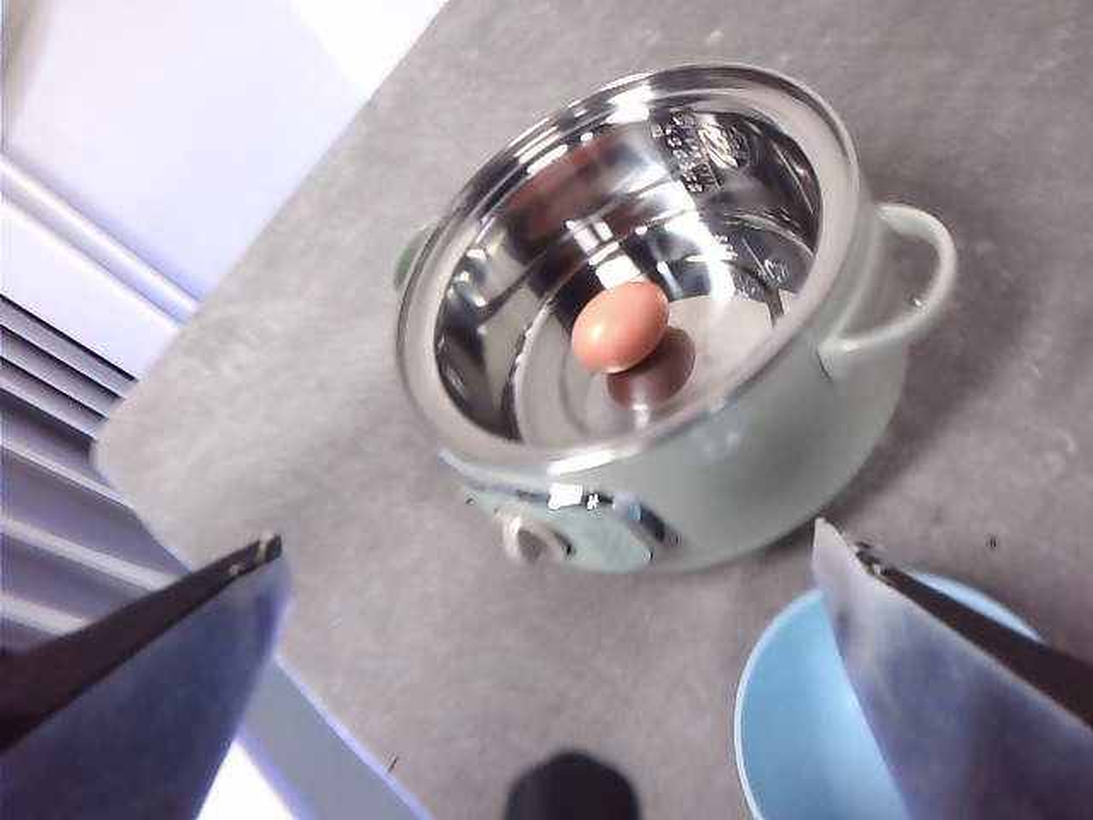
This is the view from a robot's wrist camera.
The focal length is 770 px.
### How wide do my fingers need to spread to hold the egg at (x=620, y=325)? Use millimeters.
56

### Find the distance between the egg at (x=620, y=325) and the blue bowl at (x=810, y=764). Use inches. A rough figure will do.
9

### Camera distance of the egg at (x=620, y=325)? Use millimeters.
404

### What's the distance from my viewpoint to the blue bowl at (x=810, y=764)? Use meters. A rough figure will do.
0.32

